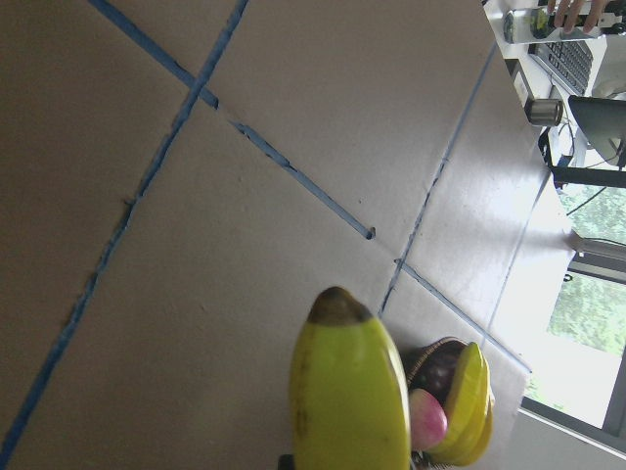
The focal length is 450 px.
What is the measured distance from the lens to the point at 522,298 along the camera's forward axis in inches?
42.27

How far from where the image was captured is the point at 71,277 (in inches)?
13.54

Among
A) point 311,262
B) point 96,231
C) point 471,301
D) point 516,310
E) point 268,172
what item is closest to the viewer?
point 96,231

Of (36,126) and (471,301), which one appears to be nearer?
(36,126)

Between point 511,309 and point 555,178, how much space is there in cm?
39.9

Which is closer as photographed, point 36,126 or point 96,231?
point 36,126

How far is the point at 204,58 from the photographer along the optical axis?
38.5cm

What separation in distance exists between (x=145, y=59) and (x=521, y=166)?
0.789 meters

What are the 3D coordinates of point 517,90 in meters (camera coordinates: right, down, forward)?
(0.413, -0.297, 0.918)

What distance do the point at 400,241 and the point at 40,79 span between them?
1.574 feet

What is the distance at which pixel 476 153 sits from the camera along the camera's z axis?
30.15 inches

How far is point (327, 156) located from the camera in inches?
20.22

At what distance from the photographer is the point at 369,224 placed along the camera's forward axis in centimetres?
59.4

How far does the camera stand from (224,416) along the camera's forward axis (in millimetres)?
481

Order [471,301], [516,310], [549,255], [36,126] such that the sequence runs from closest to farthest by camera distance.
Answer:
1. [36,126]
2. [471,301]
3. [516,310]
4. [549,255]

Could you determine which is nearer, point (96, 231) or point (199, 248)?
point (96, 231)

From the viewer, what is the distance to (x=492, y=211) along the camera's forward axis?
85.8 cm

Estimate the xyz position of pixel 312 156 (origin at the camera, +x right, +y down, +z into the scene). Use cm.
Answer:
(-0.1, -8.9, 49.8)

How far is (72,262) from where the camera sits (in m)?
0.342

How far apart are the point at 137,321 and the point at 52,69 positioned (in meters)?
0.205

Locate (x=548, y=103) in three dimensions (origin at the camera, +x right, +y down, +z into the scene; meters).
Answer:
(0.494, -0.283, 0.957)

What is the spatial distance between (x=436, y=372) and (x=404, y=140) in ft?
1.186

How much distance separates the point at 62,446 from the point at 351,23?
19.19 inches
